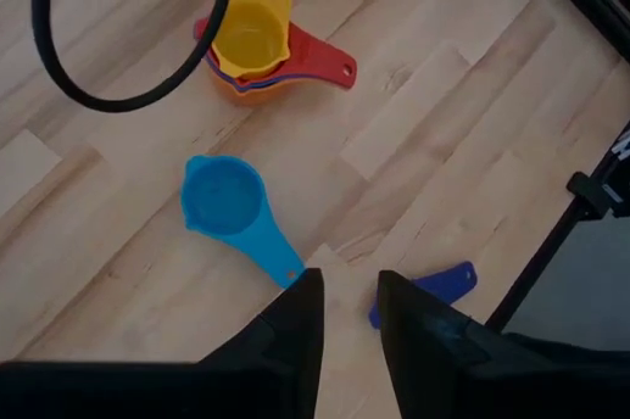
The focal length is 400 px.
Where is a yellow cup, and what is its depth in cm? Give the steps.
Pixel: (251, 40)
Edge pixels: (215, 39), (286, 39)
Span in pixels = 286 - 215 = 71 px
Actual span ≈ 6.2 cm
Distance = focal length × actual span / span in pixels = 400 × 6.2 / 71 = 34.9 cm
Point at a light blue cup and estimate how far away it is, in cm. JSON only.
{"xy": [227, 212], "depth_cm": 36.0}
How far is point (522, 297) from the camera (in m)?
0.446
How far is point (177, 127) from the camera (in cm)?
38.0
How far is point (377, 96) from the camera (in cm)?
42.4
